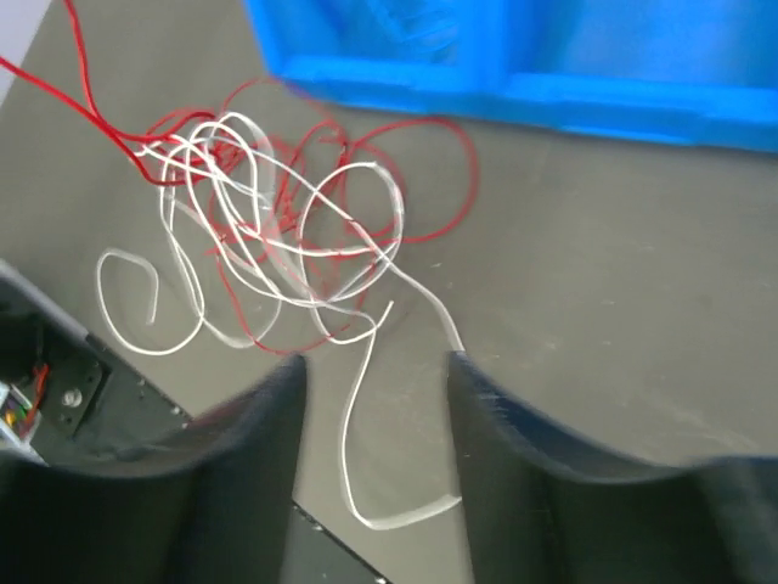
the blue bin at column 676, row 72 left/right of gripper: right
forward reach from the jaw tips to the blue bin (cm): 20.1
